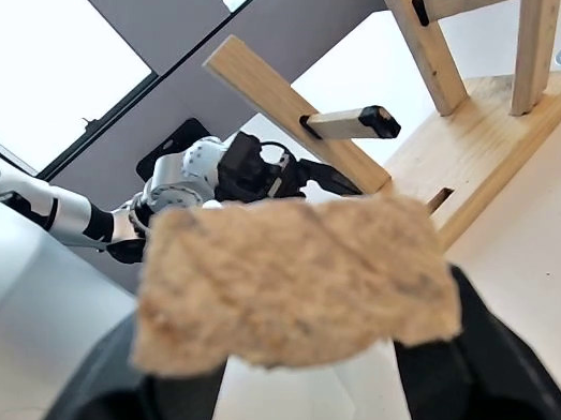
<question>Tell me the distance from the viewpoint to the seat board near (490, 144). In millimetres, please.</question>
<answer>About 307 mm.</answer>
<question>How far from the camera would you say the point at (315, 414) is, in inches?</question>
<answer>The camera is 9.8 in from the point at (315, 414).</answer>
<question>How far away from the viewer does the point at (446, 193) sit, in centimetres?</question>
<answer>The camera is 30.5 cm from the point at (446, 193).</answer>
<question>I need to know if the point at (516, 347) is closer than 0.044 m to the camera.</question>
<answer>nope</answer>
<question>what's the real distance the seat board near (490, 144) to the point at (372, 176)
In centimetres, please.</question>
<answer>I'd say 11.4 cm.</answer>
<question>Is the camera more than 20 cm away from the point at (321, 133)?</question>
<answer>yep</answer>
